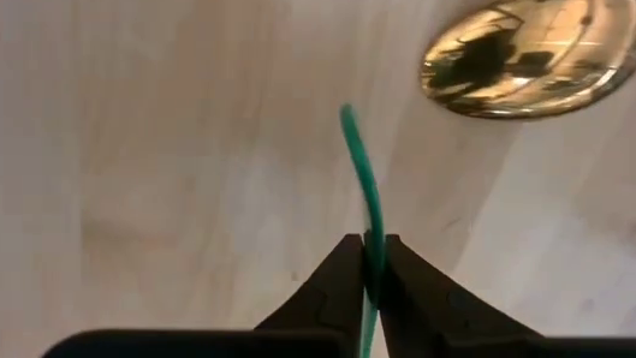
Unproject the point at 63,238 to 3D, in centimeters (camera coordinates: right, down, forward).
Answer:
(-7.8, 1.8, 12.0)

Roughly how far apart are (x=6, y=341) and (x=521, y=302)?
0.213m

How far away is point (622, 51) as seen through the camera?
0.405 ft

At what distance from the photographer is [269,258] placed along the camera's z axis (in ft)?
0.465

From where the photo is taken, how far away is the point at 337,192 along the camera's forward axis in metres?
0.136

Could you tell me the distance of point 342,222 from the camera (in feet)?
0.466

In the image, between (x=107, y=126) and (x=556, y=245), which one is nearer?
(x=107, y=126)

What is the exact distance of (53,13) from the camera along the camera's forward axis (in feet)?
0.311

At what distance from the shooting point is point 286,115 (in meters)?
0.119

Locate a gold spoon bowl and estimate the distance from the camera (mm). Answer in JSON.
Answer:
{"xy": [536, 46], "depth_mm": 119}

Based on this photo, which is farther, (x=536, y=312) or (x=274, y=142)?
(x=536, y=312)

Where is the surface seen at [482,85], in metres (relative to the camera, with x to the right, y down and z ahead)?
(0.053, -0.030, 0.124)

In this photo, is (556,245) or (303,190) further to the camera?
(556,245)

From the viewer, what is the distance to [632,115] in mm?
152

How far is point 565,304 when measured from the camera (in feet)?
0.651

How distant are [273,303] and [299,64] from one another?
91mm

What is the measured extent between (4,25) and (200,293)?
0.316 ft

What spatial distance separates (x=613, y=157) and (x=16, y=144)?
21.3cm
